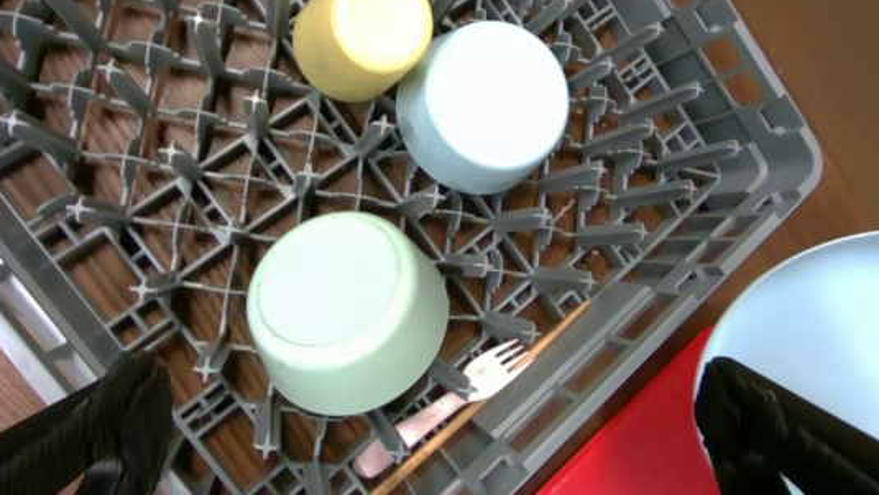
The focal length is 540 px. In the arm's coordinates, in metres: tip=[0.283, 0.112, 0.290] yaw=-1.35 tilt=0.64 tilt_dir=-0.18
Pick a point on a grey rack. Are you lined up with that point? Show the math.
Grey rack: at (128, 143)
Where the gripper would land if it went straight down: (328, 306)
Gap right in the picture ≈ -0.126 m
Gap up in the picture ≈ 0.101 m
Picture right, in the arm's axes = (cos(yaw), sin(yaw)) = (cos(-1.35), sin(-1.35)) = (0.219, -0.976)
Picture up, in the arm's axes = (-sin(yaw), cos(yaw)) = (0.976, 0.219)
Move = gap right × picture right + gap up × picture up = -0.126 × (0.219, -0.976) + 0.101 × (0.976, 0.219) = (0.071, 0.145) m
New position = tip + move = (0.283, 0.112) + (0.071, 0.145) = (0.354, 0.257) m
Distance to move = √(0.071² + 0.145²) = 0.161 m
Lined up (within 0.02 m)? 0.161 ≥ 0.02, so no
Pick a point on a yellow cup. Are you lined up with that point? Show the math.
Yellow cup: at (365, 20)
Where the gripper would land if it went straight down: (328, 306)
Gap right in the picture ≈ 0.013 m
Gap up in the picture ≈ 0.152 m
Picture right, in the arm's axes = (cos(yaw), sin(yaw)) = (cos(-1.35), sin(-1.35)) = (0.219, -0.976)
Picture up, in the arm's axes = (-sin(yaw), cos(yaw)) = (0.976, 0.219)
Move = gap right × picture right + gap up × picture up = 0.013 × (0.219, -0.976) + 0.152 × (0.976, 0.219) = (0.151, 0.021) m
New position = tip + move = (0.283, 0.112) + (0.151, 0.021) = (0.434, 0.133) m
Distance to move = √(0.151² + 0.021²) = 0.152 m
Lined up (within 0.02 m)? 0.152 ≥ 0.02, so no
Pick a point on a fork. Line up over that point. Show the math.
Fork: at (497, 365)
Where the gripper would land if it went straight down: (328, 306)
Gap right in the picture ≈ 0.113 m
Gap up in the picture ≈ -0.042 m
Picture right, in the arm's axes = (cos(yaw), sin(yaw)) = (cos(-1.35), sin(-1.35)) = (0.219, -0.976)
Picture up, in the arm's axes = (-sin(yaw), cos(yaw)) = (0.976, 0.219)
Move = gap right × picture right + gap up × picture up = 0.113 × (0.219, -0.976) + (-0.042) × (0.976, 0.219) = (-0.016, -0.119) m
New position = tip + move = (0.283, 0.112) + (-0.016, -0.119) = (0.267, -0.007) m
Distance to move = √((-0.016)² + (-0.119)²) = 0.120 m
Lined up already (within 0.02 m)? 0.120 ≥ 0.02, so no
